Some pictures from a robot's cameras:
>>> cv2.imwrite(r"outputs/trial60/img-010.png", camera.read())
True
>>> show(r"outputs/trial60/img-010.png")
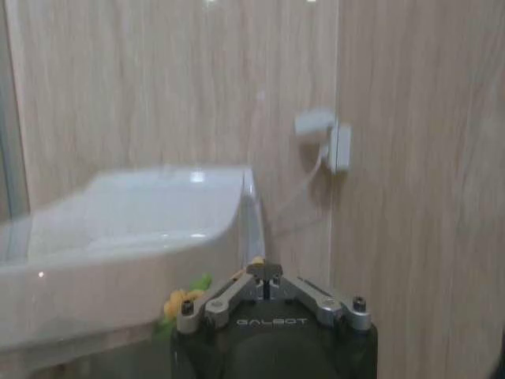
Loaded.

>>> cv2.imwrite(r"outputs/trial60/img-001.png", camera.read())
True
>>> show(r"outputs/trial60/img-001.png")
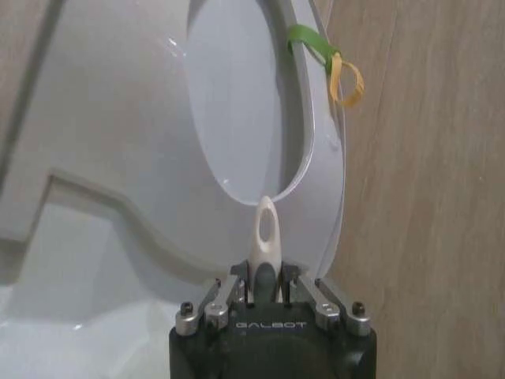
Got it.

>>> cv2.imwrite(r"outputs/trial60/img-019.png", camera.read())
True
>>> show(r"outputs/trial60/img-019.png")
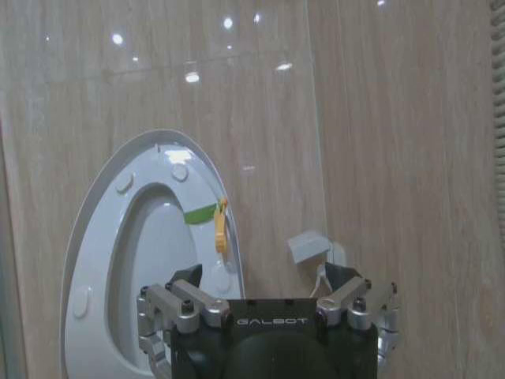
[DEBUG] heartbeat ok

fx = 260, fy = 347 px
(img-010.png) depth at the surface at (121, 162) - 790mm
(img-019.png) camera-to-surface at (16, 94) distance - 859mm
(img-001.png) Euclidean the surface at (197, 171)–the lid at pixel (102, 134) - 80mm
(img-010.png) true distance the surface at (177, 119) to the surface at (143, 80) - 129mm
